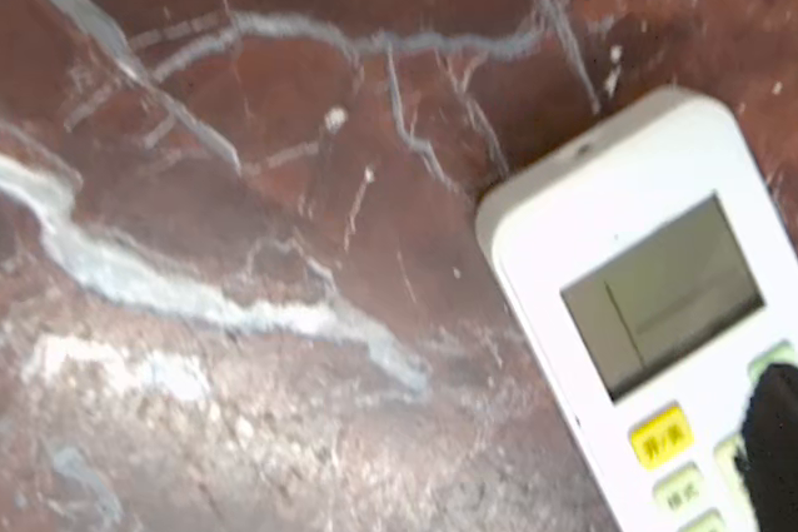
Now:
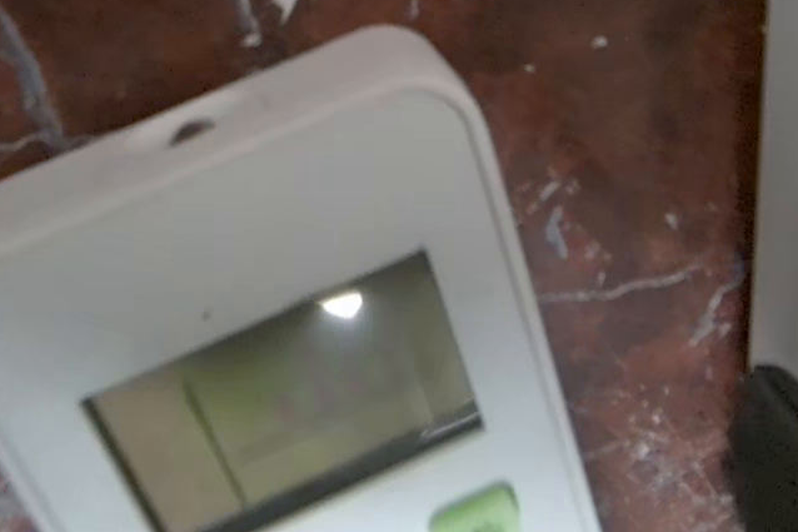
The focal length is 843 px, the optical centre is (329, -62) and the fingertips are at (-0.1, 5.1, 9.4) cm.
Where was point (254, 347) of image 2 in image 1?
[638, 259]
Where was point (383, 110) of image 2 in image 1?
[683, 120]
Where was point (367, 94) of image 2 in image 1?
[672, 114]
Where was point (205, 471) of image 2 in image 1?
[621, 341]
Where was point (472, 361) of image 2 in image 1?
[752, 263]
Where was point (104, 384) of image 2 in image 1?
[568, 282]
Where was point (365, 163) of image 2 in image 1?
[680, 149]
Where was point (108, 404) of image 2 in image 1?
[570, 295]
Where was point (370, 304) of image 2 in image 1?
[695, 230]
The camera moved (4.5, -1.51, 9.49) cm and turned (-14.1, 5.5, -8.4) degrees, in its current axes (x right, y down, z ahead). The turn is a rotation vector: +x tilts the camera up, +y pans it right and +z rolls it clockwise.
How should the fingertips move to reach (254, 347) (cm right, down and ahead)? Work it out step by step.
Match in image 1: (638, 259)
Lens distortion: small
With the camera's turn undone = (638, 259) rotated by (14.1, -5.5, 8.4) degrees = (502, 65)
Disparity in y = 65 − 347 = -282 px
Pixels from centre = 65 − (-62) = 127 px
Depth = (focal length × move down − pixels from centre × move ahead) ÷ disparity = (843 × (-1.51) − 127 × 9.49) ÷ (-282) = (-1272.93 − 1205.23) ÷ (-282) = -2478.16 ÷ (-282) = 8.8 cm
Right of the camera ≈ -0.8 cm
Down from the camera ≈ 4.0 cm
Offset = (right, down, depth) − fingertips = (-0.8, 4.0, 8.8) − (-0.1, 5.1, 9.4) = (-0.7, -1.1, -0.6) cm
Would the fingertips close on that exact spot? maybe
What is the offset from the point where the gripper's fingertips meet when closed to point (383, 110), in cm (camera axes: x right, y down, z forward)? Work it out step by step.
Match in image 1: (683, 120)
Lens distortion: small
With the camera's turn undone = (683, 120) rotated by (14.1, -5.5, 8.4) degrees = (569, -51)
Disparity in x = 569 − 383 = 186 px
Pixels from centre = 569 − 329 = 240 px
Depth = (focal length × move right − pixels from centre × move ahead) ÷ disparity = (843 × 4.5 − 240 × 9.49) ÷ 186 = (3793.5 − 2277.6) ÷ 186 = 1515.9 ÷ 186 = 8.2 cm
Right of the camera = (x − centre x) × depth ÷ focal length = (383 − 329) × 8.2 ÷ 843 = 0.5 cm
Down from the camera = (y − centre y) × depth ÷ focal length = (110 − (-62)) × 8.2 ÷ 843 = 1.7 cm
Offset = (right, down, depth) − fingertips = (0.5, 1.7, 8.2) − (-0.1, 5.1, 9.4) = (0.6, -3.4, -1.2) cm
Would the fingertips close on that exact spot? no
